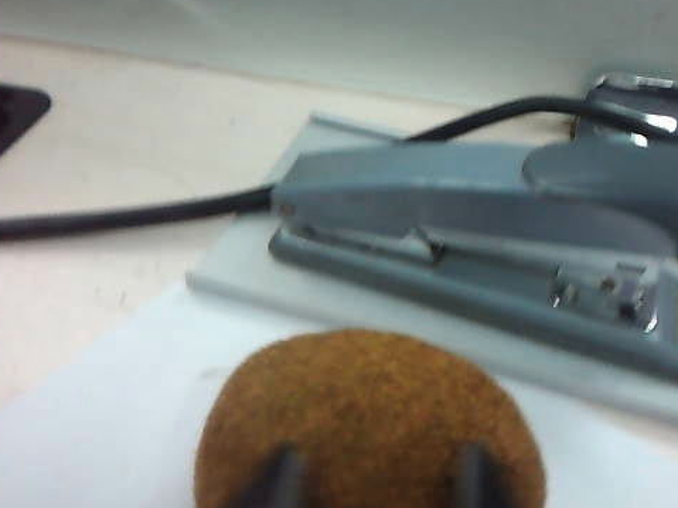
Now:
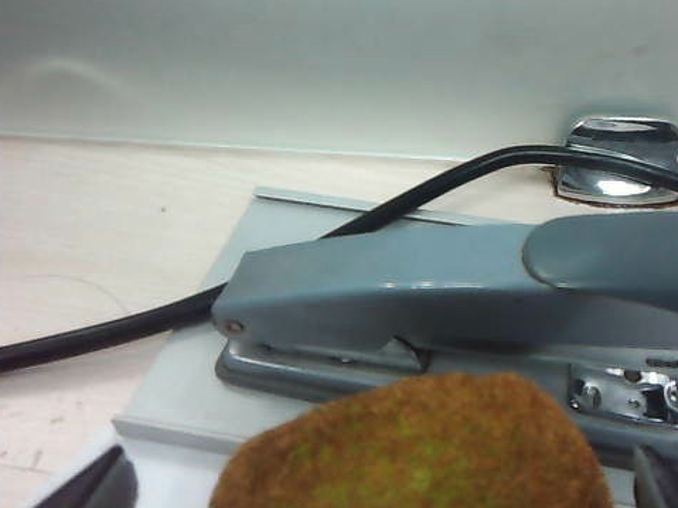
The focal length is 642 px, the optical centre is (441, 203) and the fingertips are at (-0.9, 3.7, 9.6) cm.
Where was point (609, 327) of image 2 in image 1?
[585, 230]
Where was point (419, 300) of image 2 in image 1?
[435, 196]
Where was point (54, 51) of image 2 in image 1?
out of view
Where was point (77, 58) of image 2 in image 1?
out of view
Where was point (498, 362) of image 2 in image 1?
[498, 263]
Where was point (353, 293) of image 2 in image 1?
[383, 186]
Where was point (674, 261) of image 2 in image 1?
[643, 178]
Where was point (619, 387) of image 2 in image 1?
[595, 292]
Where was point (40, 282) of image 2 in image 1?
[128, 167]
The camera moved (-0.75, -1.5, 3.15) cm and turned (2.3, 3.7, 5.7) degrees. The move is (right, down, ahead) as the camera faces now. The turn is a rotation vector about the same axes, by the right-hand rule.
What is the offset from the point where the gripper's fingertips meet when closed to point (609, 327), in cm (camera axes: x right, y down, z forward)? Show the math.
Same point in image 1: (585, 230)
Lens distortion: small
Without the rotation = (585, 230) rotated by (-2.3, -3.7, -5.7) degrees = (546, 243)
Disparity in y = 243 − 327 = -84 px
Pixels from centre = 243 − 203 = 40 px
Depth = (focal length × move down − pixels from centre × move ahead) ÷ disparity = (642 × (-1.5) − 40 × 3.15) ÷ (-84) = (-963 − 126) ÷ (-84) = -1089 ÷ (-84) = 13.0 cm
Right of the camera = (x − centre x) × depth ÷ focal length = (609 − 441) × 13.0 ÷ 642 = 3.4 cm
Down from the camera = (y − centre y) × depth ÷ focal length = (327 − 203) × 13.0 ÷ 642 = 2.5 cm
Offset = (right, down, depth) − fingertips = (3.4, 2.5, 13.0) − (-0.9, 3.7, 9.6) = (4.3, -1.2, 3.4) cm
Would closing now pinch that exact spot? no
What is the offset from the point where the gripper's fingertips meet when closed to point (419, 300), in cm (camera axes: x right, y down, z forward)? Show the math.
Same point in image 1: (435, 196)
Lens distortion: small
Without the rotation = (435, 196) rotated by (-2.3, -3.7, -5.7) degrees = (394, 224)
Disparity in y = 224 − 300 = -76 px
Pixels from centre = 224 − 203 = 21 px
Depth = (focal length × move down − pixels from centre × move ahead) ÷ disparity = (642 × (-1.5) − 21 × 3.15) ÷ (-76) = (-963 − 66.15) ÷ (-76) = -1029.15 ÷ (-76) = 13.5 cm
Right of the camera = (x − centre x) × depth ÷ focal length = (419 − 441) × 13.5 ÷ 642 = -0.5 cm
Down from the camera = (y − centre y) × depth ÷ focal length = (300 − 203) × 13.5 ÷ 642 = 2.0 cm
Offset = (right, down, depth) − fingertips = (-0.5, 2.0, 13.5) − (-0.9, 3.7, 9.6) = (0.4, -1.7, 3.9) cm
Would closing now pinch that exact spot? no
